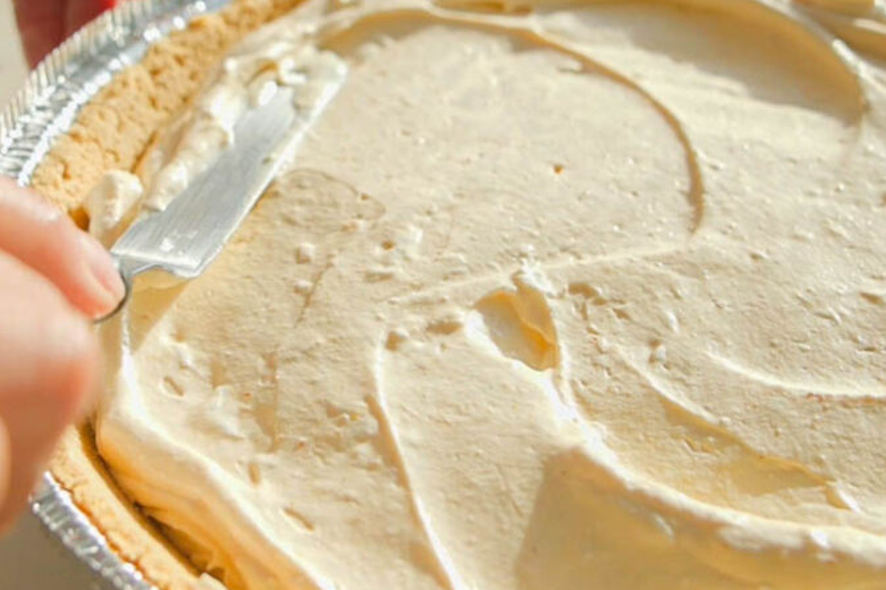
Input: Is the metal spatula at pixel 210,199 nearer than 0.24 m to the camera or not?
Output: No.
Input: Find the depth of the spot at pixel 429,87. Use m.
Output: Estimated at 0.43 m.
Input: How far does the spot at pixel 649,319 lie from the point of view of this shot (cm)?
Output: It's roughly 37 cm from the lens.
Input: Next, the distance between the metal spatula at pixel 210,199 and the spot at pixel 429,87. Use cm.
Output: Close to 6 cm.
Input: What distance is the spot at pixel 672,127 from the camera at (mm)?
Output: I'd say 413 mm.
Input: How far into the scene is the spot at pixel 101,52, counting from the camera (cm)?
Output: The spot at pixel 101,52 sits about 44 cm away.
